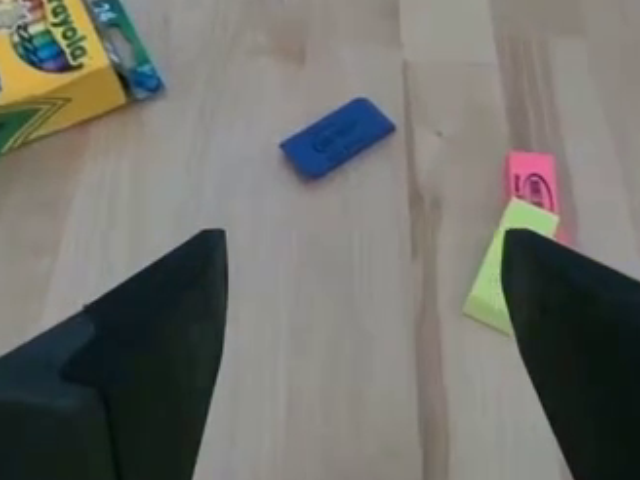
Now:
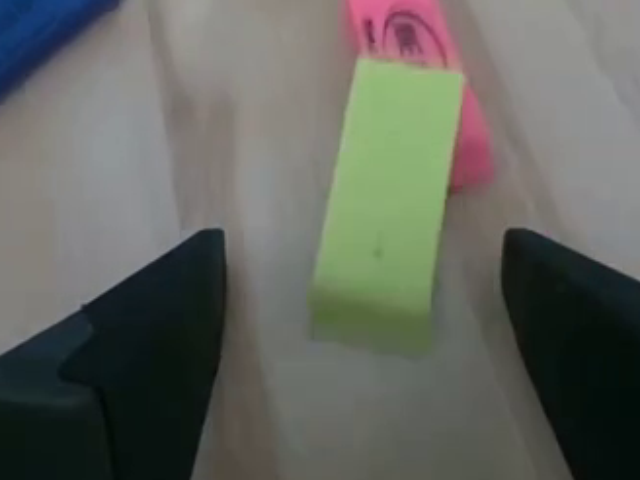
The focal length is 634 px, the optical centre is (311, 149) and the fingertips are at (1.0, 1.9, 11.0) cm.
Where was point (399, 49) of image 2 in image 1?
[530, 193]
